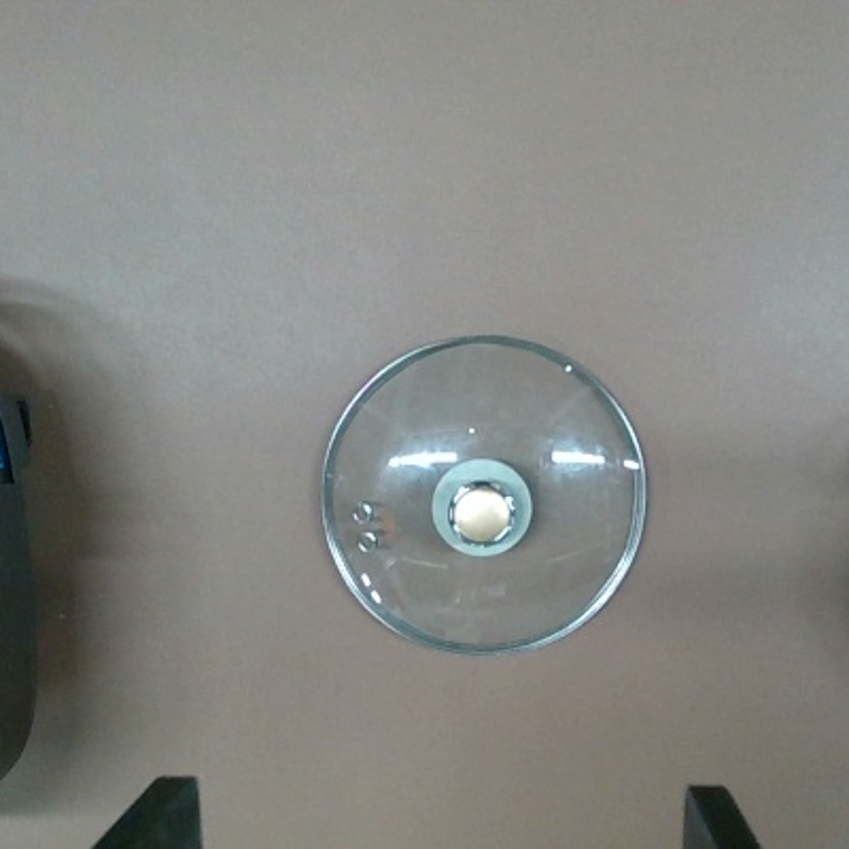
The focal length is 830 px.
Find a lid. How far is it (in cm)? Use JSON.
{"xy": [484, 478], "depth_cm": 58.8}
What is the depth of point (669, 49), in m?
0.57
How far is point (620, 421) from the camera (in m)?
0.61
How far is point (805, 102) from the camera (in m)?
0.58
